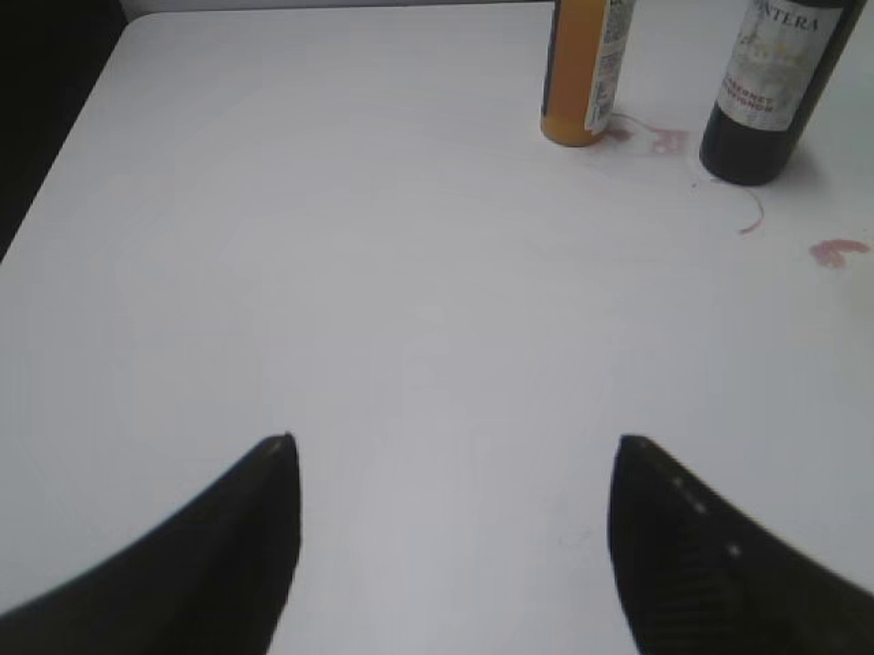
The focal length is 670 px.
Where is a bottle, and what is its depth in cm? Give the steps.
Position in the image: (790, 41)
Opposite edges: (730, 60), (817, 100)
Span in pixels = √((817 - 730)² + (100 - 60)²) = 96 px
Physical span ≈ 5.8 cm
Depth = focal length × physical span / span in pixels = 670 × 5.8 / 96 = 40.5 cm
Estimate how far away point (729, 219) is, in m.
0.449
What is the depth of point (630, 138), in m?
0.504
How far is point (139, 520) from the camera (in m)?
0.333
